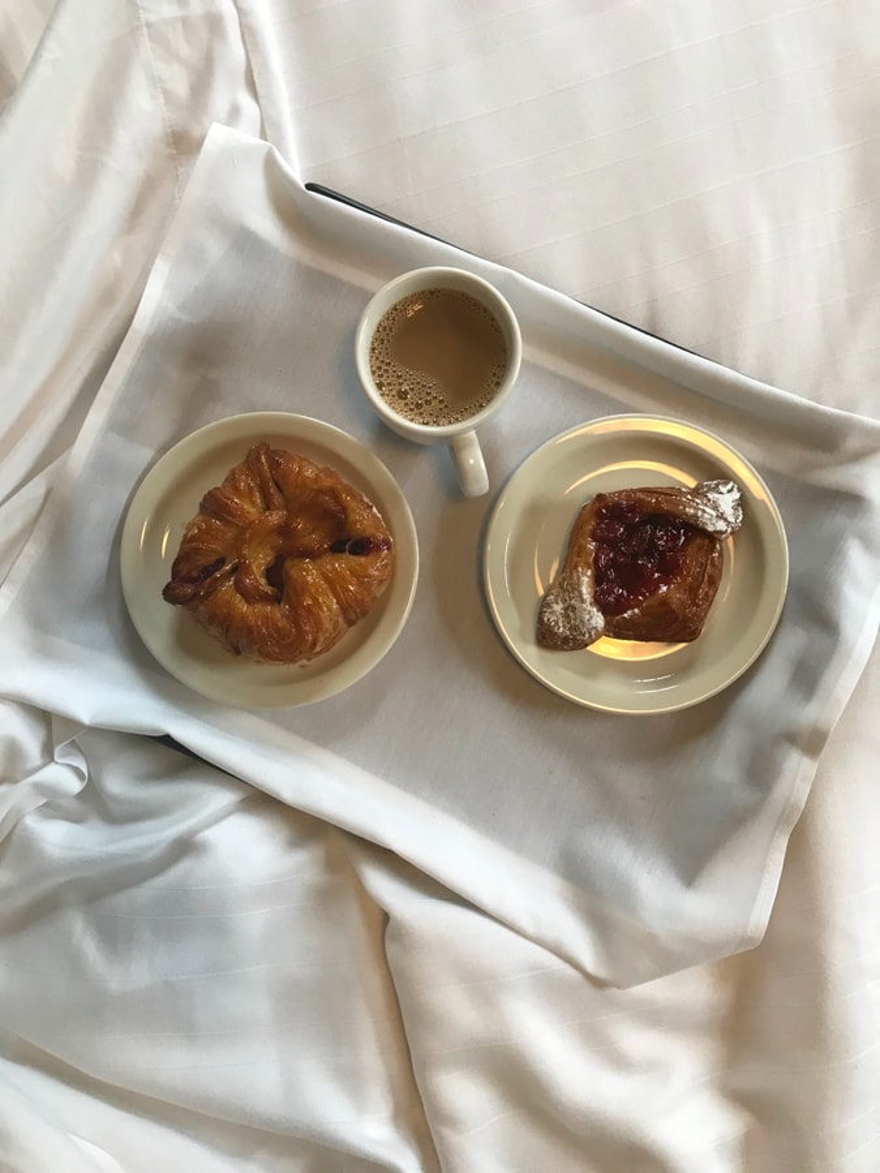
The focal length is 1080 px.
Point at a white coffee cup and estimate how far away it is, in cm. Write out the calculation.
Position in the image: (462, 428)
Edge pixels: (423, 269), (467, 495)
Apparent size = sqrt((467 - 423)^2 + (495 - 269)^2) = 230 px
True size ≈ 12.0 cm
Distance = focal length * true size / apparent size = 1080 * 12.0 / 230 = 56.3 cm
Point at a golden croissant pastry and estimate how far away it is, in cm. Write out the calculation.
Position in the image: (282, 558)
Edge pixels: (188, 610), (373, 506)
Apparent size = sqrt((373 - 188)^2 + (610 - 506)^2) = 212 px
True size ≈ 11.1 cm
Distance = focal length * true size / apparent size = 1080 * 11.1 / 212 = 56.5 cm
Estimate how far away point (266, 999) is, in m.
0.579
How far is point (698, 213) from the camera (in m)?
0.613
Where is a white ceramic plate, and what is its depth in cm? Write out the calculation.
Position in the image: (546, 538)
Edge pixels: (526, 460), (742, 671)
Apparent size = sqrt((742 - 526)^2 + (671 - 460)^2) = 302 px
True size ≈ 16.6 cm
Distance = focal length * true size / apparent size = 1080 * 16.6 / 302 = 59.4 cm
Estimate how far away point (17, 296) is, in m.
0.588
